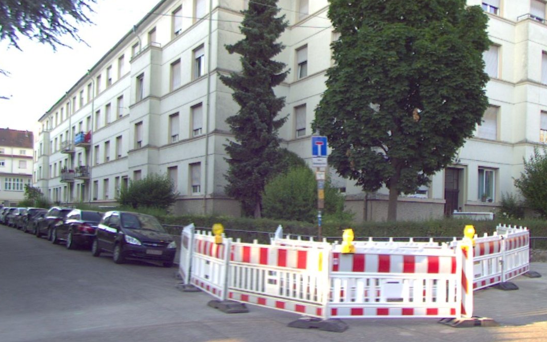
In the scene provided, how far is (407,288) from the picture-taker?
28.8ft

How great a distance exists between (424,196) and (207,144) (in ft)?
35.4

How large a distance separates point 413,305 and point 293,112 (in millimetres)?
20856

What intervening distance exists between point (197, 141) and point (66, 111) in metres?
35.7

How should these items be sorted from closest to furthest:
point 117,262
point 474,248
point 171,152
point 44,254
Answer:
point 474,248
point 117,262
point 44,254
point 171,152

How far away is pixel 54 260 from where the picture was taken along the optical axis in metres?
13.5

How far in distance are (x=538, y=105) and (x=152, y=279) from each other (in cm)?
2304

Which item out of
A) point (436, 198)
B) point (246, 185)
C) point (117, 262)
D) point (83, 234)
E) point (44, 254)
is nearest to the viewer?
point (117, 262)

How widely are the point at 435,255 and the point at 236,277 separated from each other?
3101 millimetres

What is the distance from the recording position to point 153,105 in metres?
32.0

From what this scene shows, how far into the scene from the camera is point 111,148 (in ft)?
134

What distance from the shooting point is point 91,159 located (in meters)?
46.4

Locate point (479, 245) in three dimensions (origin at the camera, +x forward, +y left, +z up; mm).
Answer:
(10091, -4172, -1448)

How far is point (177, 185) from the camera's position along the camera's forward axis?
2880cm

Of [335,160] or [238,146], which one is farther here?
[238,146]

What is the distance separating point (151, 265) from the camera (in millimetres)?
13782

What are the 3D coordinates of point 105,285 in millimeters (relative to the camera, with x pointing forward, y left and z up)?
(9899, 3298, -2162)

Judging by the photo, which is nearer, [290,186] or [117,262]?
[117,262]

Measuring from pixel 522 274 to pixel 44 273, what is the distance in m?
11.2

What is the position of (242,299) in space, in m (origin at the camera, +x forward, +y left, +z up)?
(7.85, 0.49, -1.94)

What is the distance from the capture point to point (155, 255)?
1392 centimetres

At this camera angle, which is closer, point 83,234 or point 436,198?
point 83,234

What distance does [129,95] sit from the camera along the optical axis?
1369 inches
